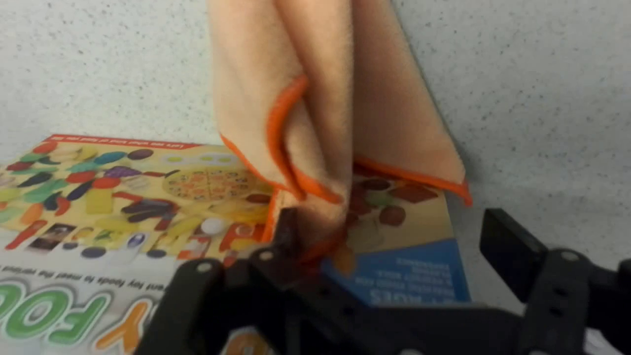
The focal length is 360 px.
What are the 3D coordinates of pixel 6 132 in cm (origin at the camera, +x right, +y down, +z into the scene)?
(-24.0, -3.5, 28.0)

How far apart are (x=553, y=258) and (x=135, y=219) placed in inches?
7.16

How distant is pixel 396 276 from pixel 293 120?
78 millimetres

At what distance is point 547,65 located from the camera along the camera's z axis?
0.191m

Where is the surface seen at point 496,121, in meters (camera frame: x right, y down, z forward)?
(0.105, -0.033, 0.212)

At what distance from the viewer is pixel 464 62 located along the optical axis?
0.643 ft

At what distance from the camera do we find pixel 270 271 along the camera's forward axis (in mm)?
108

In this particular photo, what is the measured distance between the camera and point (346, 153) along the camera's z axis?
0.531ft

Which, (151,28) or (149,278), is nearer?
(149,278)

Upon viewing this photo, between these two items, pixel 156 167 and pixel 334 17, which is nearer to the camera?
pixel 334 17

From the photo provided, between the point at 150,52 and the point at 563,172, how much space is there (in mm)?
265

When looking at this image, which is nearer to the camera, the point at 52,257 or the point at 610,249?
the point at 52,257

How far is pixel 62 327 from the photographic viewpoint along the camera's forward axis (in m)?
0.135

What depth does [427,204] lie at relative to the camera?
0.629 ft

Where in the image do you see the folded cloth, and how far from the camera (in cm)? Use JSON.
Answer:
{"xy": [320, 124], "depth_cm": 15.9}

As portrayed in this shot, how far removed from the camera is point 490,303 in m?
0.295

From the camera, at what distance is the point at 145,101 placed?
24.3 cm

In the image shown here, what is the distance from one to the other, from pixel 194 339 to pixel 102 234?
0.120 meters
